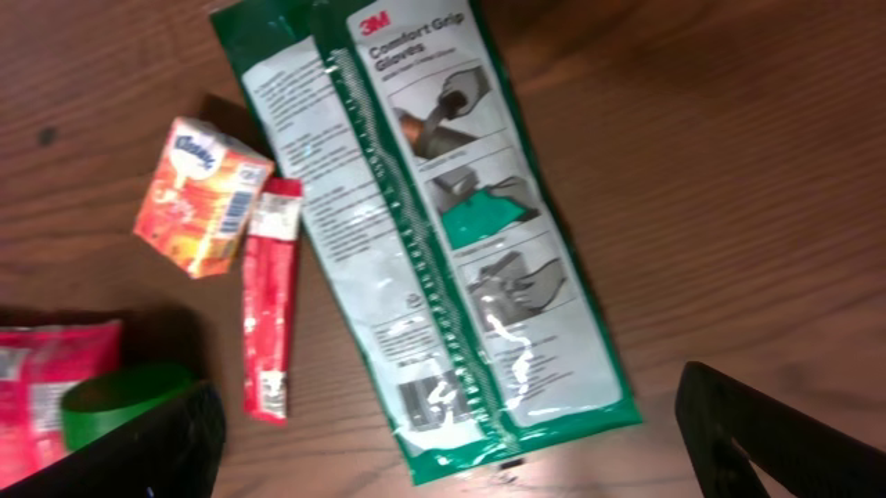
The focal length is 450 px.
Which object has the smaller distance to the gripper's fingertips, the barcode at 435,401 or the green lid?
=> The barcode
what's the camera-frame offset from the red snack bag at 272,242 to the pale green packet at 374,78 (left/right, up/down, forward/back)?
=> Right by 6 centimeters / up by 8 centimeters / back by 2 centimeters
